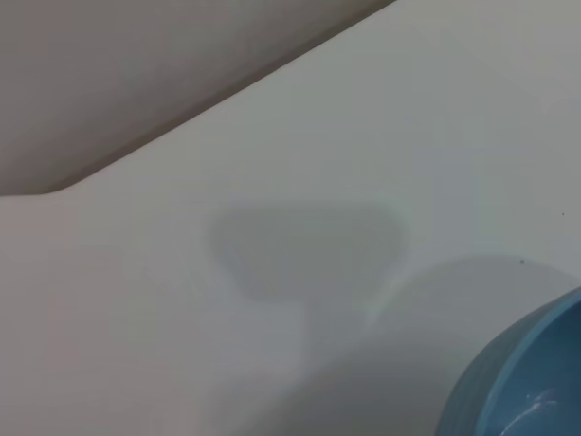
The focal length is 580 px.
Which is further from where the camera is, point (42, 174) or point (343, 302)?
point (42, 174)

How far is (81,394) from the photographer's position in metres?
0.289

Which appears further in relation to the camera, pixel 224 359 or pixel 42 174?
pixel 42 174

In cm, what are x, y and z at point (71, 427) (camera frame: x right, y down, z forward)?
(-10.7, 10.3, 28.2)

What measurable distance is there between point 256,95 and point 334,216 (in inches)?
3.79

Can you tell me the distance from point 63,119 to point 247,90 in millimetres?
112

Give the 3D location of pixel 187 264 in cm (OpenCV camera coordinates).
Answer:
(-5.6, 2.6, 31.4)

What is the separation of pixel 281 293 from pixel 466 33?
20.2 centimetres

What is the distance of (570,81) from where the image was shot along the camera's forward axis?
0.343 meters

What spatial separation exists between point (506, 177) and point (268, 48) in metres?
0.179

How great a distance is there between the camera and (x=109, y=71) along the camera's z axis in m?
0.337

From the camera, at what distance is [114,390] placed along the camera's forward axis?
0.946ft

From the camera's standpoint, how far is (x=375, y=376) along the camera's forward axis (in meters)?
0.281

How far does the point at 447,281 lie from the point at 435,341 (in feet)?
0.107

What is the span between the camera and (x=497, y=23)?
366 mm

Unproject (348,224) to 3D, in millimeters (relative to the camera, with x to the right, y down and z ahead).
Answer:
(32, 3, 316)

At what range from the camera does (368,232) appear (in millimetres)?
313

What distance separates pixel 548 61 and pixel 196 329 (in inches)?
10.16

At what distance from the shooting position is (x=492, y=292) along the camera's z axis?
0.294 m

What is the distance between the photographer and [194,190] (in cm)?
33.3
